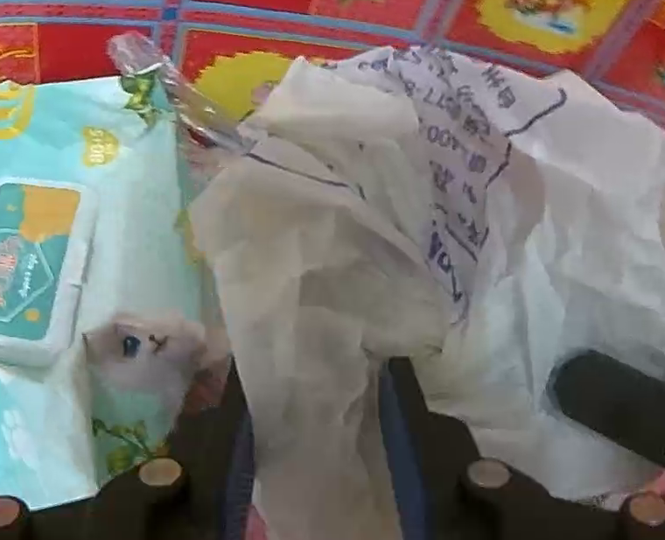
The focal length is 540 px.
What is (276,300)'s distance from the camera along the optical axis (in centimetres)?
10.1

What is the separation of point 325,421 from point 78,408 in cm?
9.9

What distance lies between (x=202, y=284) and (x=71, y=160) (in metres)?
0.09

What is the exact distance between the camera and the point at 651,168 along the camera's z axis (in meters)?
0.10

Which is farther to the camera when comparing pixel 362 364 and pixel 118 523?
pixel 362 364

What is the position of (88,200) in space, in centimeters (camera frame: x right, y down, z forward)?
(-11.1, -3.0, 22.5)

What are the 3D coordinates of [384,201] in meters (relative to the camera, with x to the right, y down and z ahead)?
(0.011, -0.014, 0.112)

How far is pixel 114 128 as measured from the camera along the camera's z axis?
0.23 meters

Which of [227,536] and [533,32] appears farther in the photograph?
[533,32]

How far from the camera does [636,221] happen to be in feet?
0.32

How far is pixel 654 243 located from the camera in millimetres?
97

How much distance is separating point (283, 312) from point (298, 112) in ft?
0.15

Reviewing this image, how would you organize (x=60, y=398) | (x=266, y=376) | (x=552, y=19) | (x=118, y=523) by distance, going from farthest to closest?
(x=552, y=19)
(x=60, y=398)
(x=266, y=376)
(x=118, y=523)

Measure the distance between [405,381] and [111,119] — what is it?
0.19 metres

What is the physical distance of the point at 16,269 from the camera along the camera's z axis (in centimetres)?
19.8

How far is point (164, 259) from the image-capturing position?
0.694 ft

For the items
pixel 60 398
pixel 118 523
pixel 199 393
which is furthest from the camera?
pixel 199 393

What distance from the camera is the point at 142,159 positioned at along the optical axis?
22.7 centimetres

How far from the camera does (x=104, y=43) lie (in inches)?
9.79

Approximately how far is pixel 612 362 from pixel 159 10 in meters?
0.25

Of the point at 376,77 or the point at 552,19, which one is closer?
the point at 376,77

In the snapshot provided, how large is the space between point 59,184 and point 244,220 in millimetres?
167

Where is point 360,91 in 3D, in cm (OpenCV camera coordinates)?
(0.6, -4.0, 11.6)
